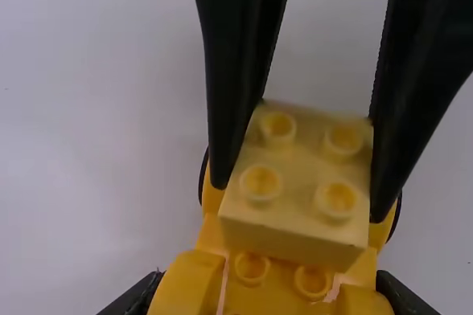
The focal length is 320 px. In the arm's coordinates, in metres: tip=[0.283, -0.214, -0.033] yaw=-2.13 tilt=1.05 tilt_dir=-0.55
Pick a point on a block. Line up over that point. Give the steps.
Block: pixel (298, 169)
Spot straight below the gripper: (261, 290)
Error right in the image ≈ 0.010 m
Error up in the image ≈ 0.020 m
Image right, in the arm's axes = (cos(yaw), sin(yaw)) = (cos(-2.13), sin(-2.13)) = (-0.531, -0.848)
Image up, in the arm's axes = (-sin(yaw), cos(yaw)) = (0.848, -0.531)
Move = error right × image right + error up × image up = 0.010 × (-0.531, -0.848) + 0.020 × (0.848, -0.531) = (0.012, -0.019) m
Goal = tip + move = (0.283, -0.214) + (0.012, -0.019) = (0.295, -0.233) m
Length of the move = √(0.012² + (-0.019)²) = 0.022 m
Lined up already (within 0.02 m)? 0.022 ≥ 0.02, so no
